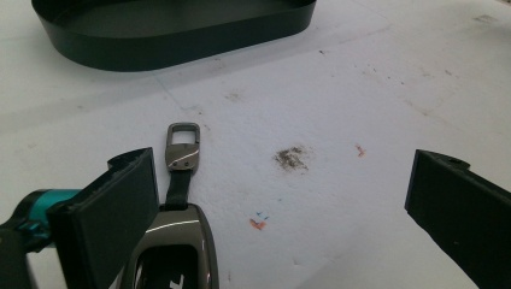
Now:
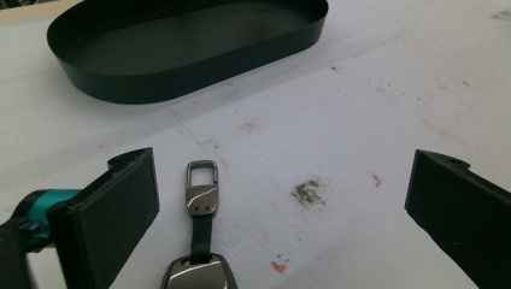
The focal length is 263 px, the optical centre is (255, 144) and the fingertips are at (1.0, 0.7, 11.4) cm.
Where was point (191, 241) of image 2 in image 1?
[167, 191]
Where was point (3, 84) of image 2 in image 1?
out of view
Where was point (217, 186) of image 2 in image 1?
[198, 146]
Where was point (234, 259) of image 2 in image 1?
[212, 215]
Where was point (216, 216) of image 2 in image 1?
[195, 174]
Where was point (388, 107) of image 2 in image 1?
[373, 88]
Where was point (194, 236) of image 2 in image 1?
[171, 187]
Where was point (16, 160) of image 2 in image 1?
out of view
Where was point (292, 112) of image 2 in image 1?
[278, 87]
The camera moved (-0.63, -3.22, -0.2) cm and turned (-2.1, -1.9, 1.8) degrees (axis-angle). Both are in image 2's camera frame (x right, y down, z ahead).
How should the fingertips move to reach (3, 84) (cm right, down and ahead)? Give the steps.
Match in image 1: out of view, so can't triangulate
Estimated depth ≈ 22.7 cm
Right of the camera ≈ -22.0 cm
Down from the camera ≈ -5.2 cm
Offset = (right, down, depth) - fingertips = (-22.0, -5.2, 22.7) - (1.0, 0.7, 11.4) = (-23.0, -5.9, 11.3) cm
Between the fingers? no
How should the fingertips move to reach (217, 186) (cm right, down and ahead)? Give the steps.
Match in image 1: (198, 146)
Lens distortion: small
Corrected for the turn = (198, 146) rotated by (2.1, 1.9, -1.8) degrees = (207, 138)
Disparity in y = 138 - 186 = -48 px
Pixels from centre = 138 - 144 = -6 px
Depth = (focal length · move down - pixels from centre · move ahead) / disparity = (263 · (-3.22) - (-6) · (-0.2)) / (-48) = (-846.86 - 1.2) / (-48) = -848.06 / (-48) = 17.7 cm
Right of the camera = (x - centre x) · depth / focal length = (217 - 255) · 17.7 / 263 = -2.6 cm
Down from the camera = (y - centre y) · depth / focal length = (186 - 144) · 17.7 / 263 = 2.8 cm
Offset = (right, down, depth) - fingertips = (-2.6, 2.8, 17.7) - (1.0, 0.7, 11.4) = (-3.6, 2.1, 6.3) cm
Between the fingers? no
